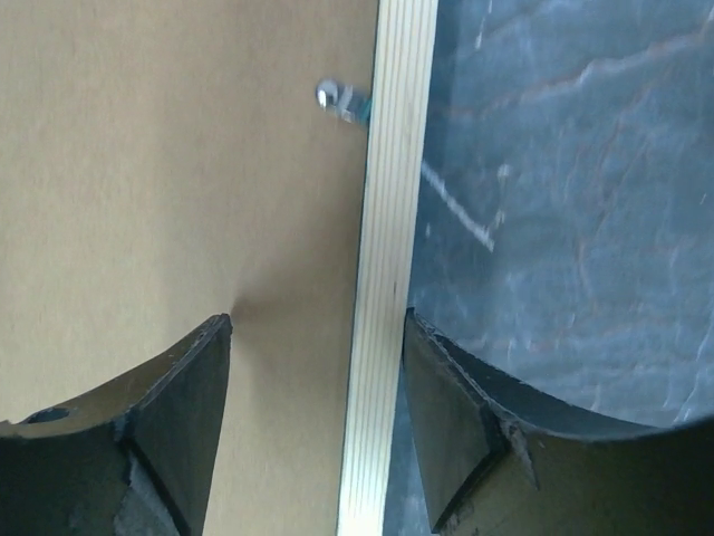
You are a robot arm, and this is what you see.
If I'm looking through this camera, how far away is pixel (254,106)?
approximately 148 mm
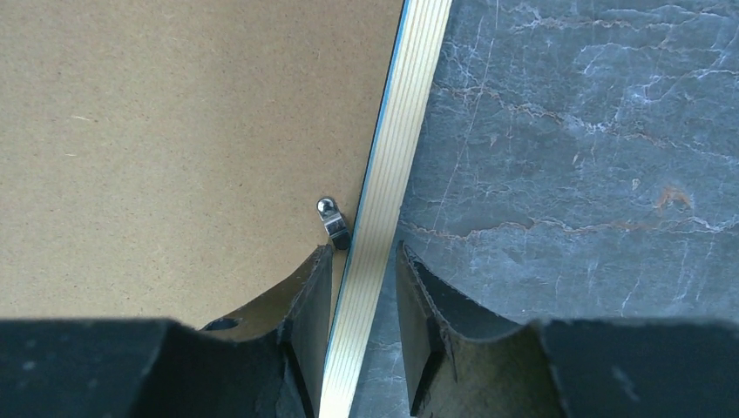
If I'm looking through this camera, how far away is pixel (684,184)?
approximately 174 mm
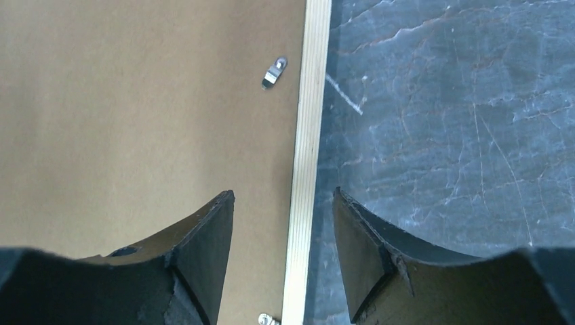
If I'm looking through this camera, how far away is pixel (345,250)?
approximately 117 mm
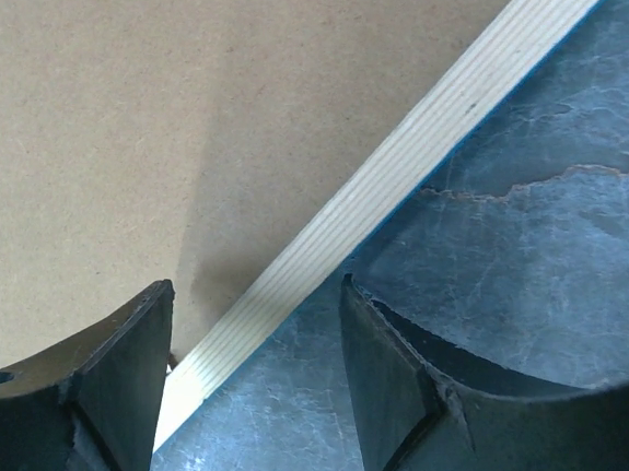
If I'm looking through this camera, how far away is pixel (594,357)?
approximately 140 mm
